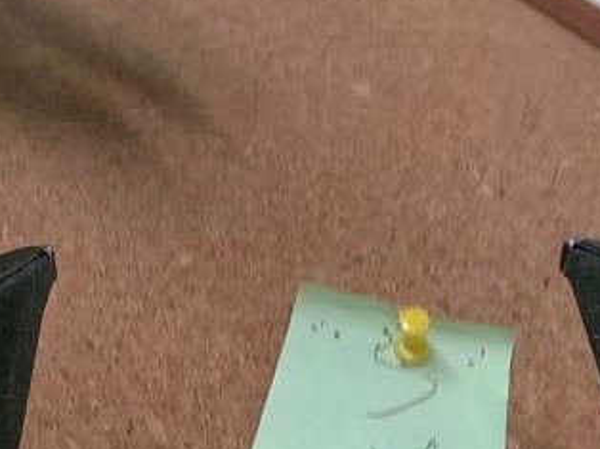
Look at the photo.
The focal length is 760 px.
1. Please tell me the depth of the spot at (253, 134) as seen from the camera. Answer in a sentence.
The spot at (253, 134) lies at roughly 22.3 cm from the camera.
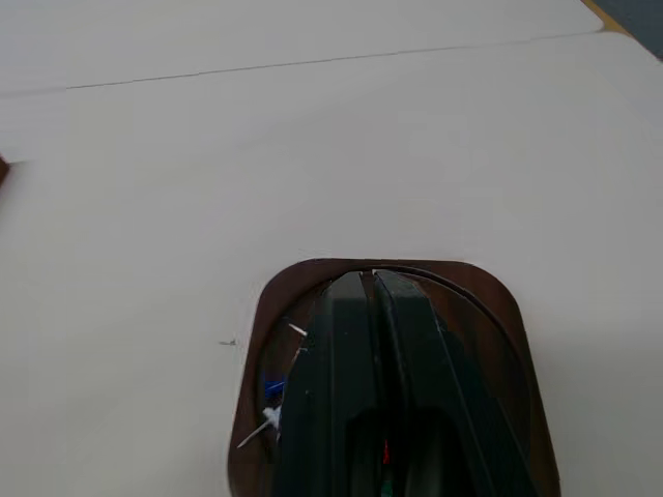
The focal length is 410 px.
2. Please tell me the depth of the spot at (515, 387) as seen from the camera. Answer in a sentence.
The spot at (515, 387) lies at roughly 13.0 cm from the camera.
